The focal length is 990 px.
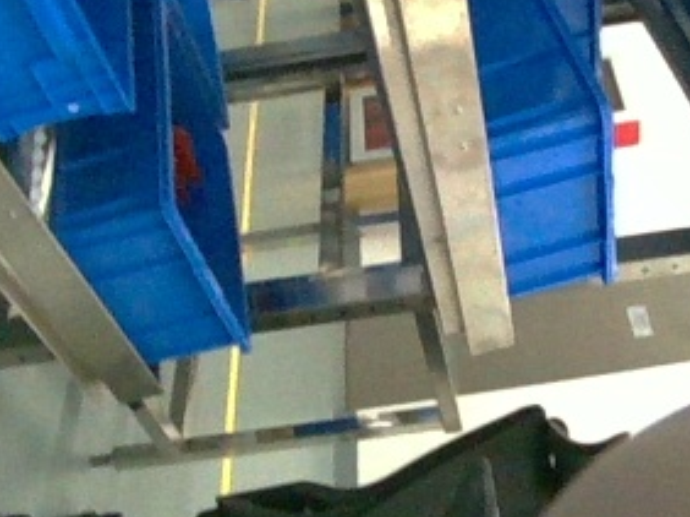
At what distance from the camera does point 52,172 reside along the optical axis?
142.3cm

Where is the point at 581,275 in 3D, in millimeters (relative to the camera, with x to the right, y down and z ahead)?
(341, 24, 1388)

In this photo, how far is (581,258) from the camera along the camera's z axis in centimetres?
139.9

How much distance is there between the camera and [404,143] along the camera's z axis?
3.707 ft

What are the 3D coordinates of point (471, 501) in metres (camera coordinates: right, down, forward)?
(0.015, 0.029, 0.115)

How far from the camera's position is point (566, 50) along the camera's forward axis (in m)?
1.243

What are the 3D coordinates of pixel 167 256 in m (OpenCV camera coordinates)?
(-0.238, -0.004, 1.392)

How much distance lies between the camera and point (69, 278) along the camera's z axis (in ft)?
4.406

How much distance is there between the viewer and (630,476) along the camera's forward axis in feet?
0.258

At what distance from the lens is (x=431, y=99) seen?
3.489 feet

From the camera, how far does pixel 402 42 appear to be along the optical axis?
1.017m

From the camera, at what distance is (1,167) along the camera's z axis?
1.186 meters
